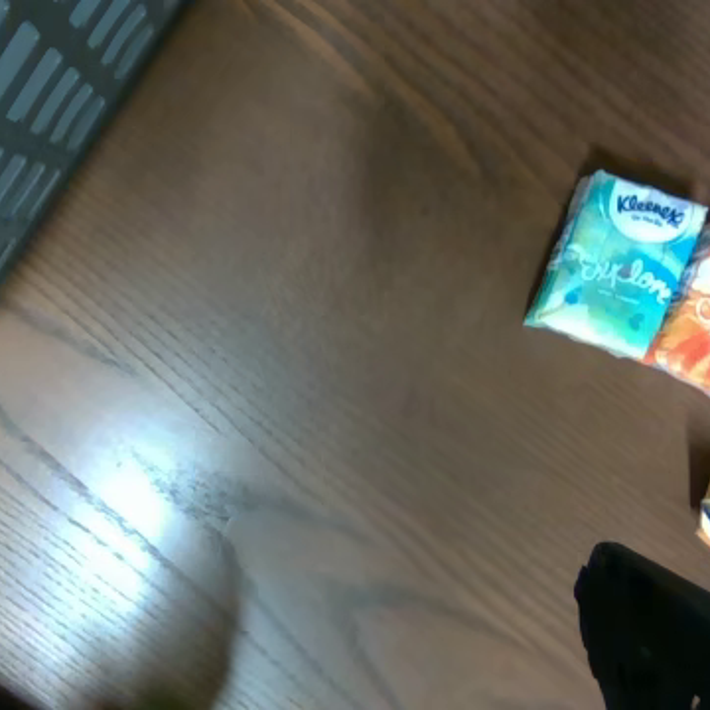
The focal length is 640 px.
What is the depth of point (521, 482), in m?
0.326
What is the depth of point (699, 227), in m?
0.279
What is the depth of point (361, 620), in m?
0.339
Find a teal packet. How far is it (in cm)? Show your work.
Position in the image: (634, 227)
Edge pixels: (588, 343), (645, 185)
Span in the image = √((645 - 588)² + (343 - 185)²) = 168 px
Physical span ≈ 7.4 cm
Distance from the camera = focal length × physical span / span in the image = 640 × 7.4 / 168 = 28.2 cm
